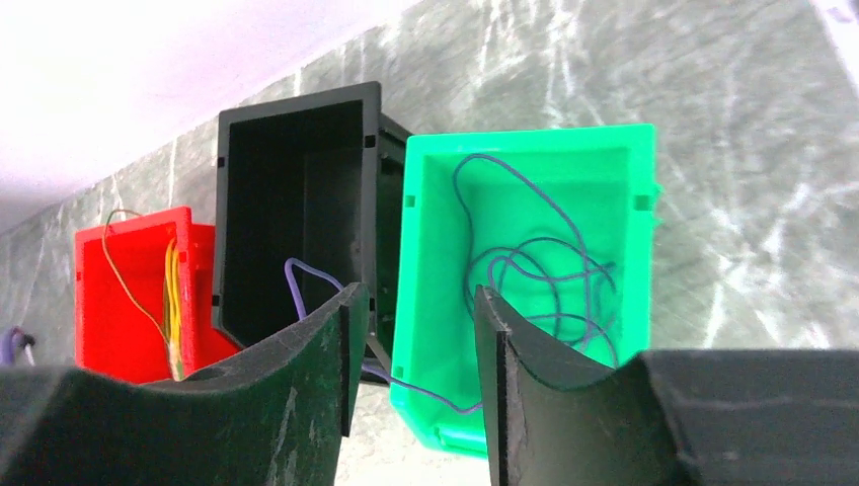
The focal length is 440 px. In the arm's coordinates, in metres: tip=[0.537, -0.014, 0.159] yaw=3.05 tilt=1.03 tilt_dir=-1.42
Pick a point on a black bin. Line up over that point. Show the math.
Black bin: pixel (311, 149)
Going straight down, the gripper lands at: (513, 294)
Error right in the picture ≈ -0.151 m
Error up in the picture ≈ 0.109 m
Picture right, in the arm's axes = (cos(yaw), sin(yaw)) = (cos(3.05), sin(3.05)) = (-0.996, 0.091)
Picture up, in the arm's axes = (-sin(yaw), cos(yaw)) = (-0.091, -0.996)
Move = error right * picture right + error up * picture up = -0.151 * (-0.996, 0.091) + 0.109 * (-0.091, -0.996) = (0.140, -0.122) m
New position = tip + move = (0.537, -0.014) + (0.140, -0.122) = (0.677, -0.136) m
Distance to move = sqrt(0.140^2 + (-0.122)^2) = 0.186 m
Already lined up (within 0.02 m)? 0.186 >= 0.02, so no
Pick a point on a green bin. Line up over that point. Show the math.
Green bin: pixel (589, 164)
Going straight down, the gripper lands at: (513, 294)
Error right in the picture ≈ 0.051 m
Error up in the picture ≈ 0.067 m
Picture right, in the arm's axes = (cos(yaw), sin(yaw)) = (cos(3.05), sin(3.05)) = (-0.996, 0.091)
Picture up, in the arm's axes = (-sin(yaw), cos(yaw)) = (-0.091, -0.996)
Move = error right * picture right + error up * picture up = 0.051 * (-0.996, 0.091) + 0.067 * (-0.091, -0.996) = (-0.057, -0.062) m
New position = tip + move = (0.537, -0.014) + (-0.057, -0.062) = (0.480, -0.076) m
Distance to move = sqrt((-0.057)^2 + (-0.062)^2) = 0.084 m
Already lined up (within 0.02 m)? 0.084 >= 0.02, so no
